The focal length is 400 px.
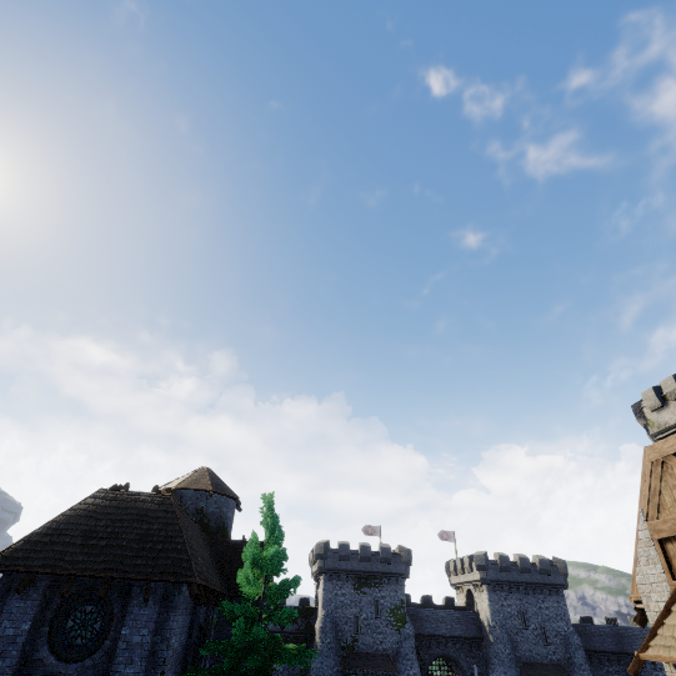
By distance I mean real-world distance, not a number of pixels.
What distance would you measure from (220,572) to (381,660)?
3015 cm

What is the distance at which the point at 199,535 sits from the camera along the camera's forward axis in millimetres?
20631

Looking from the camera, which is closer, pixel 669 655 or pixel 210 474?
pixel 669 655

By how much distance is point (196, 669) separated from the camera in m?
13.9

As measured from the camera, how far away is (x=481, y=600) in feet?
160

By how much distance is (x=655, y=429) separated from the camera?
36829 mm

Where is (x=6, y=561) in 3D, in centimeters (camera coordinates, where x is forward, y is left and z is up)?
(1251, 1111, -756)

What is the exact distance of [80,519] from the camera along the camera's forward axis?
47.5 ft

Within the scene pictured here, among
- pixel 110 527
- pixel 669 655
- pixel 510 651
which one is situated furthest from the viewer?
pixel 510 651

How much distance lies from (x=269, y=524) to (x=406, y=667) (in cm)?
3802

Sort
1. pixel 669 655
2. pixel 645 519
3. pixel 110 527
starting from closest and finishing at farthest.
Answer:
pixel 669 655 → pixel 645 519 → pixel 110 527

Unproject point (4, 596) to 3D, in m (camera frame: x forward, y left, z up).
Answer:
(12.24, 11.00, -8.58)

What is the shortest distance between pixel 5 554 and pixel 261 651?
953cm

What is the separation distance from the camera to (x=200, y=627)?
17.2 m

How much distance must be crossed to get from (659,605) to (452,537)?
56.4 metres

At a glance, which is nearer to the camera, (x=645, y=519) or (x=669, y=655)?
(x=669, y=655)

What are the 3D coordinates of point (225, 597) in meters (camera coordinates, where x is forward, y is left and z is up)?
(22.21, 6.59, -15.16)

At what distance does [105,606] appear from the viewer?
12.7m

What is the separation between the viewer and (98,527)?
1423 cm

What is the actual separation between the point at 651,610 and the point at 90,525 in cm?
1734

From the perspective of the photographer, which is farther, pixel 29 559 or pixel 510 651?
pixel 510 651

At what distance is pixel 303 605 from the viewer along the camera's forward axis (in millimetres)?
49930

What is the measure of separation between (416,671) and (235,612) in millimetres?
39554
